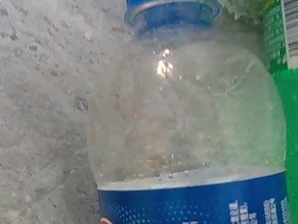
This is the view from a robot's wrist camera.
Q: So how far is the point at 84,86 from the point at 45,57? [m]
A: 0.018 m
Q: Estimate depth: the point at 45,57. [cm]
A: 14.3 cm
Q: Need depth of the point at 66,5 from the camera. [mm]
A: 146 mm
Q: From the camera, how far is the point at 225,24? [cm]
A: 15.4 cm
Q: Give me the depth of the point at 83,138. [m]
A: 0.143 m
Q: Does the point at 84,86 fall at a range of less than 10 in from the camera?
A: yes
